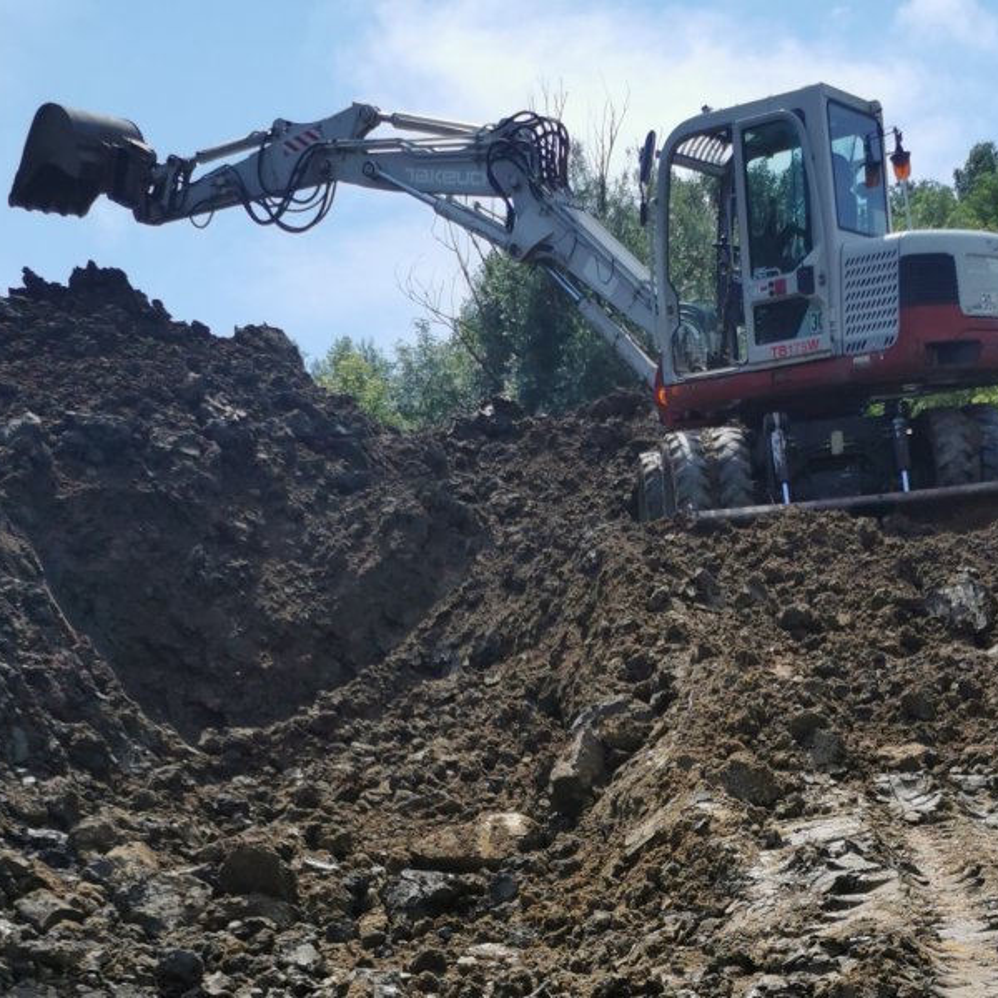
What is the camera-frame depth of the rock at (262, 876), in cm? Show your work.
Edges: (217, 875), (295, 875)
Physical size parallel to the image plane ≈ 34.2 cm
Size in pixels = 295 − 217 = 78 px
Focal length ≈ 1910 px
Depth = focal length × physical size ÷ size in pixels = 1910 × 34.2 ÷ 78 = 837.5 cm
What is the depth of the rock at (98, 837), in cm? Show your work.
Edges: (69, 835), (120, 835)
Physical size parallel to the image plane ≈ 23.2 cm
Size in pixels = 120 − 69 = 51 px
Depth = focal length × physical size ÷ size in pixels = 1910 × 23.2 ÷ 51 = 868.9 cm
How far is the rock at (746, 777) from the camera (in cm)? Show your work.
Edges: (723, 764), (778, 799)
Physical size parallel to the image plane ≈ 29.0 cm
Size in pixels = √((778 − 723)² + (799 − 764)²) = 65 px
Depth = focal length × physical size ÷ size in pixels = 1910 × 29.0 ÷ 65 = 852.2 cm
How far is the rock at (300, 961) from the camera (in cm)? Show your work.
Edges: (280, 960), (325, 960)
Physical size parallel to the image plane ≈ 18.3 cm
Size in pixels = 325 − 280 = 45 px
Depth = focal length × physical size ÷ size in pixels = 1910 × 18.3 ÷ 45 = 776.7 cm
